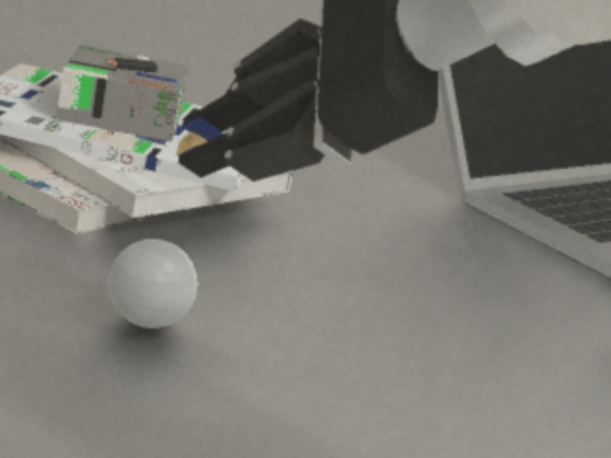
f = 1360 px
- What's the range from the camera to the point at <257, 26>?
(a) 172.4 centimetres
(b) 102.1 centimetres
- a
- How far is the box near <121, 95> from the laptop near <591, 162>?
(a) 228.5 centimetres
(b) 108.5 centimetres
(c) 51.5 centimetres
(d) 481.3 centimetres
- c
- Estimate depth: the box near <121, 95>.
(a) 155.2 centimetres
(b) 105.8 centimetres
(c) 227.5 centimetres
- b
- For this image, determine the depth of the laptop near <591, 162>.
(a) 135.1 centimetres
(b) 216.3 centimetres
- a
- I want to know how far the point at <470, 91> is from the point at <348, 266>.
(a) 62.5 centimetres
(b) 135.3 centimetres
(c) 28.9 centimetres
- c
- Quick one: depth of the point at <142, 243>?
(a) 257.6 centimetres
(b) 85.3 centimetres
(c) 447.8 centimetres
(d) 148.2 centimetres
- b
- distance from camera to the point at <470, 91>?
(a) 125.0 centimetres
(b) 61.5 centimetres
(c) 30.2 centimetres
(d) 254.4 centimetres
- a
- i need the depth for the point at <539, 240>
(a) 116.9 centimetres
(b) 35.4 centimetres
(c) 64.3 centimetres
- a
